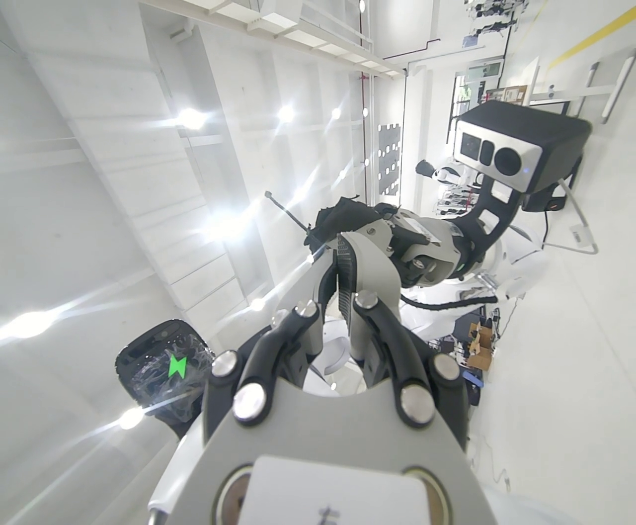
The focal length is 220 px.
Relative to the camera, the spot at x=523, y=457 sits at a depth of 213 centimetres.
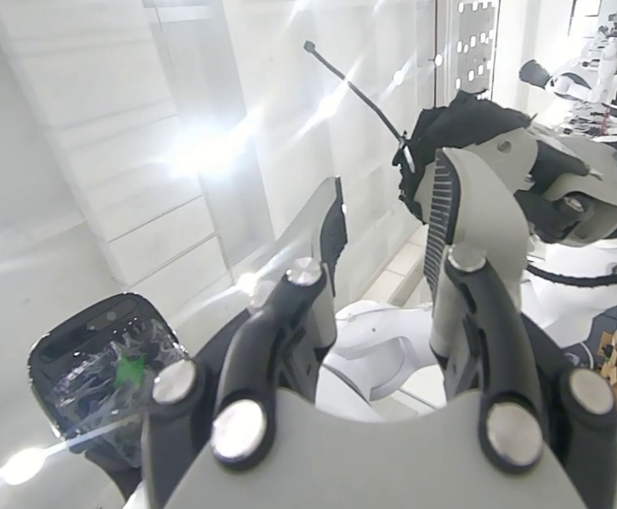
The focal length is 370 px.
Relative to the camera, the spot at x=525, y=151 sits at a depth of 13 centimetres.
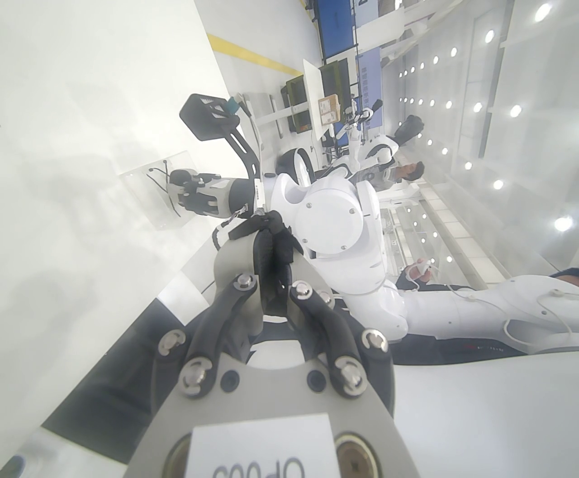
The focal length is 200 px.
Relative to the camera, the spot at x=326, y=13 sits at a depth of 415 centimetres.
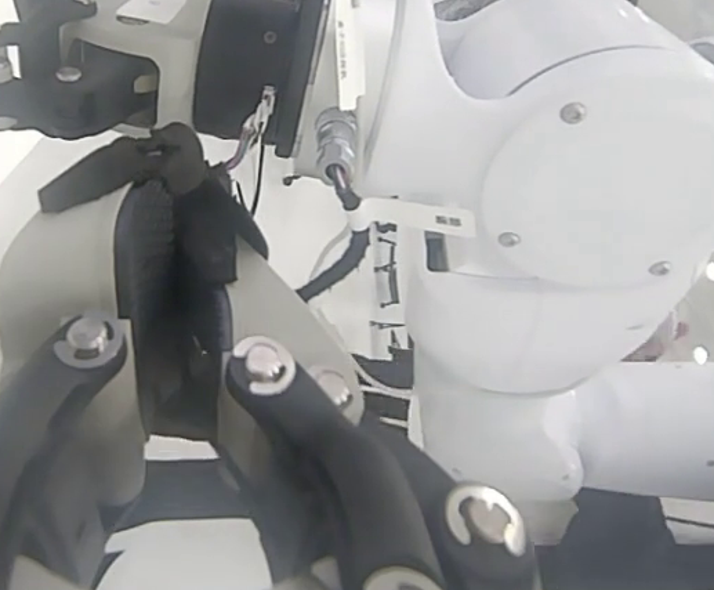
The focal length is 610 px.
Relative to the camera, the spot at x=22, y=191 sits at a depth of 134 centimetres.
